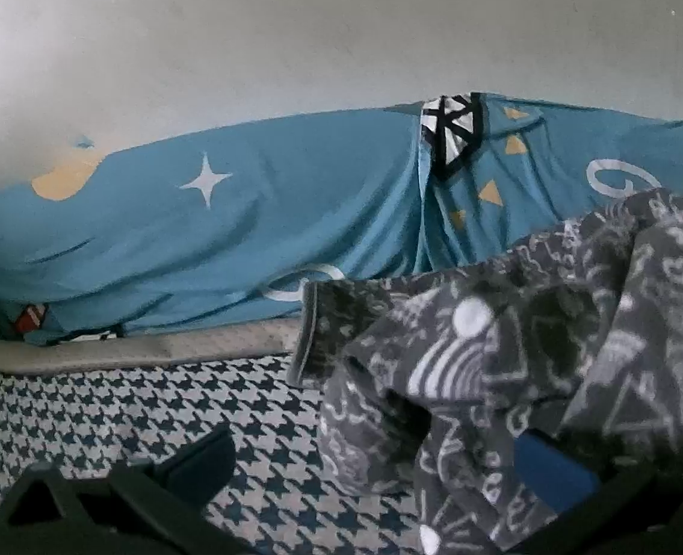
Q1. Which is nearer to us in this shot, the spot at pixel (263, 471) or the spot at pixel (129, 409)?
A1. the spot at pixel (263, 471)

Q2. Which is nearer to us in this shot, the spot at pixel (73, 94) or the spot at pixel (576, 114)?
A2. the spot at pixel (576, 114)

Q3. Is the spot at pixel (588, 516) nearer the camera than the spot at pixel (239, 86), or is it the reverse?
A3. the spot at pixel (588, 516)

Q4. How much distance separates the camera from the spot at pixel (158, 549)?
A4. 5.8cm

Q5. Distance between the spot at pixel (263, 471) and the spot at pixel (576, 114) please
A5. 37.8cm

Q6. Not the pixel distance, the real one: how far is the spot at pixel (73, 94) from the spot at pixel (158, 549)?
A6. 51.4cm

Q7. Please compute the straight-line distance between the spot at pixel (239, 86) and the spot at pixel (129, 409).
A7. 31.3cm

